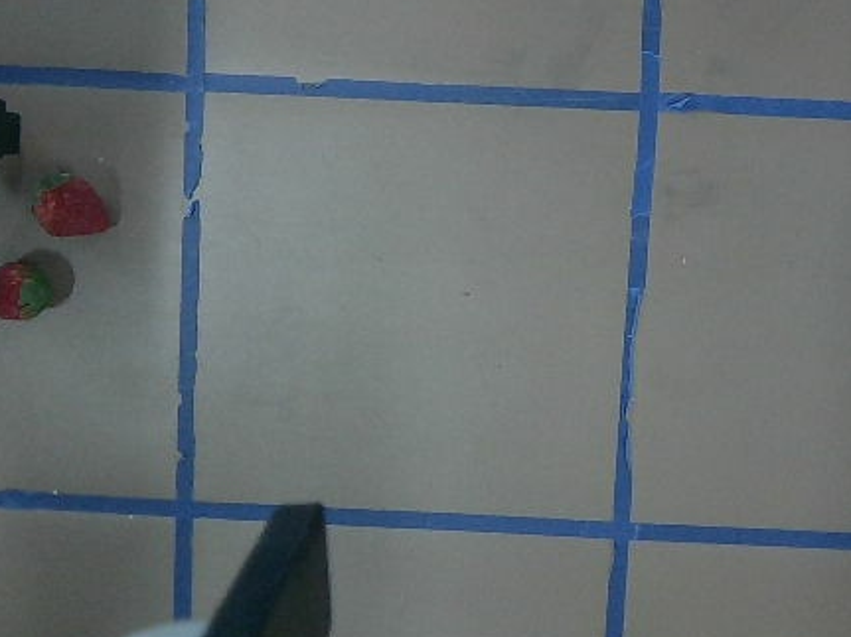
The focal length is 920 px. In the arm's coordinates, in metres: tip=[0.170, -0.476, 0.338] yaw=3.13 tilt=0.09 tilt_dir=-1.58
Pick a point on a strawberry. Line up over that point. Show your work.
Strawberry: at (68, 208)
Where the gripper would land: (560, 293)
Gap right in the image ≈ -0.253 m
Gap up in the image ≈ 0.053 m
Image right, in the arm's axes = (cos(yaw), sin(yaw)) = (cos(3.13), sin(3.13)) = (-1.000, 0.012)
Image up, in the arm's axes = (-sin(yaw), cos(yaw)) = (-0.012, -1.000)
Move = gap right * image right + gap up * image up = -0.253 * (-1.000, 0.012) + 0.053 * (-0.012, -1.000) = (0.252, -0.056) m
New position = tip + move = (0.170, -0.476) + (0.252, -0.056) = (0.422, -0.532) m
Length of the move = sqrt(0.252^2 + (-0.056)^2) = 0.258 m
Lined up to begin with (within 0.02 m)? 0.258 >= 0.02, so no
